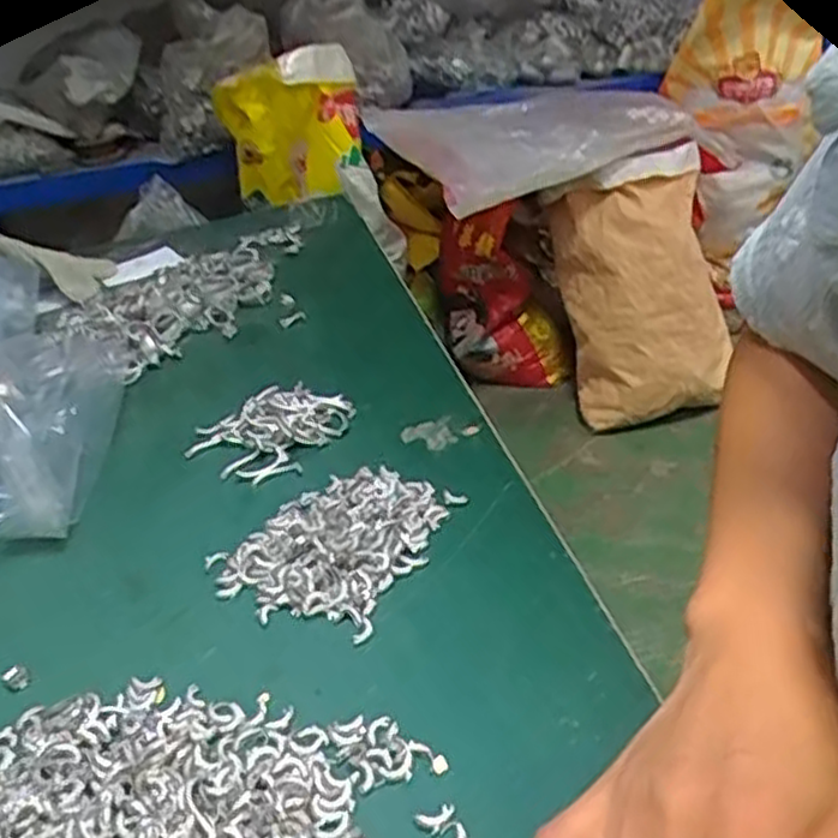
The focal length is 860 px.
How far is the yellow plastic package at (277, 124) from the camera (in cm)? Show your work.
Opposite edges: (287, 52), (287, 205)
Real span ≈ 28.8 cm
Span in pixels = 205 − 52 = 153 px
Distance from the camera = focal length × real span / span in pixels = 860 × 28.8 / 153 = 161.9 cm
